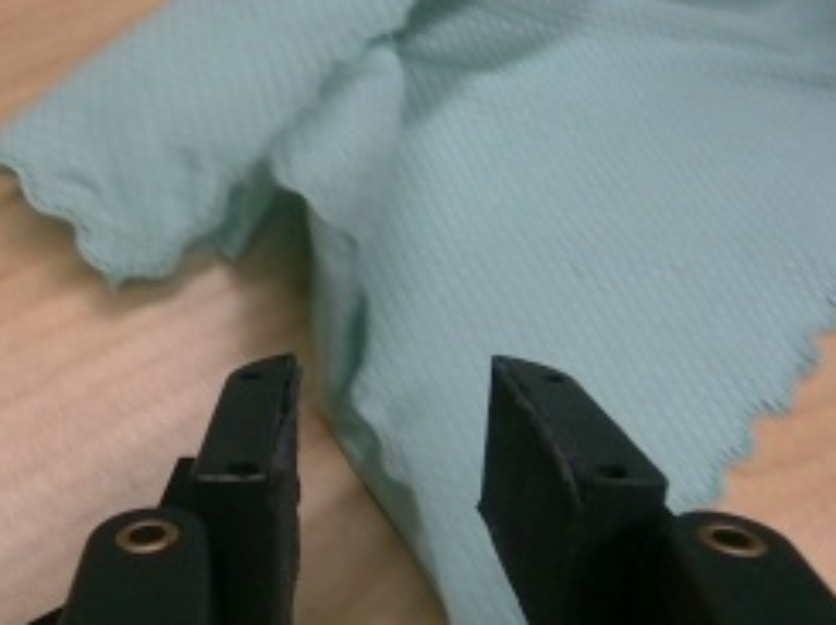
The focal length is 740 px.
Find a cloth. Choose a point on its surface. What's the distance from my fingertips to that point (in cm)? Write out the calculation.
Where the fingertips would meet: pixel (384, 425), depth: about 11.4 cm
Cloth: pixel (622, 223), depth: about 16.6 cm
Ahead = object depth - fingertip depth = 16.6 - 11.4 = 5.2 cm
Right of the fingertips: about 5.8 cm
Down from the fingertips: about -4.2 cm
Distance = sqrt(ahead^2 + right^2 + down^2) = sqrt(5.2^2 + 5.8^2 + (-4.2)^2) = 8.8 cm
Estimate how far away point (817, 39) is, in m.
0.206
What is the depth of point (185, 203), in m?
0.150
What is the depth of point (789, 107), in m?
0.191
